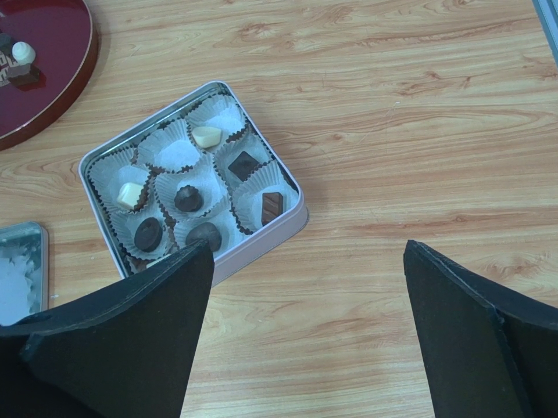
- sensor-to-tin near (286, 235) distance: 0.379 meters
- L/R offset from the jaws to the tin near (286, 235): left: 0.022 meters
